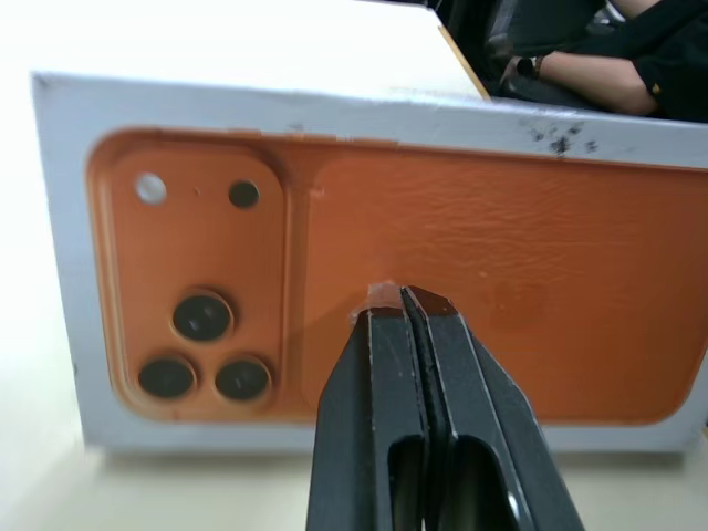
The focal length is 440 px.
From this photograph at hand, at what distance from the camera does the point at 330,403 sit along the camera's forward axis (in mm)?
63

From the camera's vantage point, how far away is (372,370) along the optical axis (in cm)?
6.6

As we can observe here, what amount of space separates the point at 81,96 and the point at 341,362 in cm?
8.3

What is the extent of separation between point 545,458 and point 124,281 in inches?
3.97

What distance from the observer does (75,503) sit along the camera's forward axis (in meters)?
0.12

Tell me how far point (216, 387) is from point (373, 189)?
70 mm

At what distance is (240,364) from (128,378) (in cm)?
3.1

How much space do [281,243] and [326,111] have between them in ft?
0.11

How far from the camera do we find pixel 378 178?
105mm

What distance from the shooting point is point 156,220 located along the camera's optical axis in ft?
0.34

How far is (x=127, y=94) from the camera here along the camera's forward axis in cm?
9.6

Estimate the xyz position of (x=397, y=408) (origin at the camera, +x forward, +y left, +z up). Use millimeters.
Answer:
(60, -6, -20)

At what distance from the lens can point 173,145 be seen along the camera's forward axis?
10.0cm

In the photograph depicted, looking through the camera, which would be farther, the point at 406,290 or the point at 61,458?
the point at 61,458

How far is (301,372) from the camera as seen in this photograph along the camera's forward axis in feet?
0.40

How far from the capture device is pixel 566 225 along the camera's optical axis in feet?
0.37

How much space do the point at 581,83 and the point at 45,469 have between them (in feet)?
3.43

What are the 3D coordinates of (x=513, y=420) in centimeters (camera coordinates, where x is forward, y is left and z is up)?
(6.1, -2.2, -2.2)

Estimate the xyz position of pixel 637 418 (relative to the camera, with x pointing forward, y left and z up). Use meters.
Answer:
(0.137, -0.091, -0.049)
